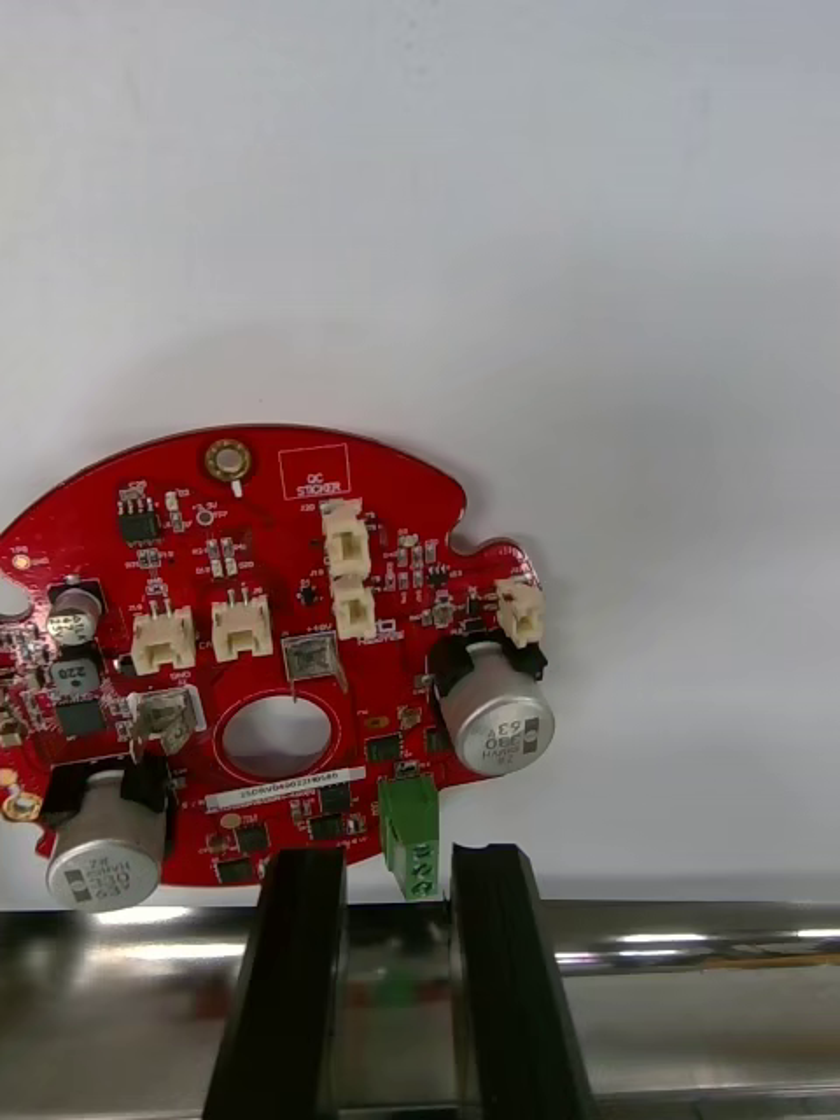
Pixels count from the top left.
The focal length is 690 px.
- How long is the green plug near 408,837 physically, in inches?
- 0.9 in
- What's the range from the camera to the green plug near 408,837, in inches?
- 4.6 in
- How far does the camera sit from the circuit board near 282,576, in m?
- 0.102 m
